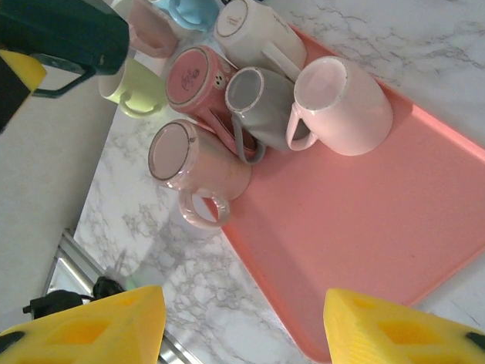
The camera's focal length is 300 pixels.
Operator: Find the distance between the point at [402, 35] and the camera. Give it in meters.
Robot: Roughly 0.341m from the viewpoint.
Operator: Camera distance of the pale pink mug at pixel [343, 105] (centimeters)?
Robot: Roughly 26.4cm from the viewpoint.
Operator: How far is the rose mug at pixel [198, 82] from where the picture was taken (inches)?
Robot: Depth: 14.0in.
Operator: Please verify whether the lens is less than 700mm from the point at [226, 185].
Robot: Yes.
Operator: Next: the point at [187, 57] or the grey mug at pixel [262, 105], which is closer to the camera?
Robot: The grey mug at pixel [262, 105].
